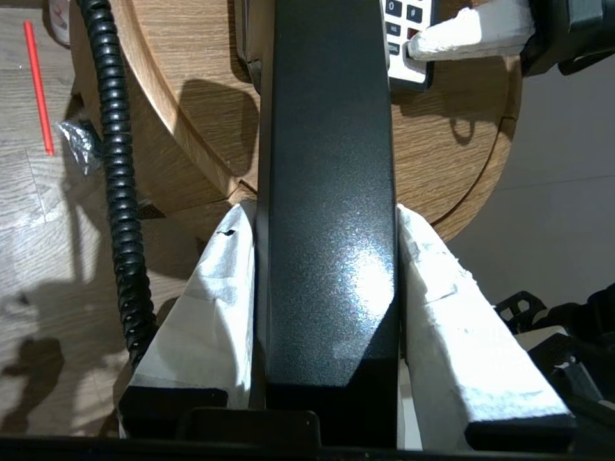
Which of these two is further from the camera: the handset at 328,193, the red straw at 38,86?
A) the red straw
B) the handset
A) the red straw
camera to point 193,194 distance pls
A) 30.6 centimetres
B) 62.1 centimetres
A) 30.6 centimetres
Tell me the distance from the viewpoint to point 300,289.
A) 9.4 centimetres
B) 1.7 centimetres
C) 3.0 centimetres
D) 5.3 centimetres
A) 9.4 centimetres
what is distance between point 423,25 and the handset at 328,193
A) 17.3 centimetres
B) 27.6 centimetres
B) 27.6 centimetres
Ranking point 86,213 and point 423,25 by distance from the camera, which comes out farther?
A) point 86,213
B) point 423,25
A) point 86,213
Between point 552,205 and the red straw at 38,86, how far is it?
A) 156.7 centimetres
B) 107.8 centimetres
B) 107.8 centimetres
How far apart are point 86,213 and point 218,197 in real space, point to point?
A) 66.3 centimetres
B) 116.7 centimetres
A) 66.3 centimetres
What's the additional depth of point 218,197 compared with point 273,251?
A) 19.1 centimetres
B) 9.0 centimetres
A) 19.1 centimetres
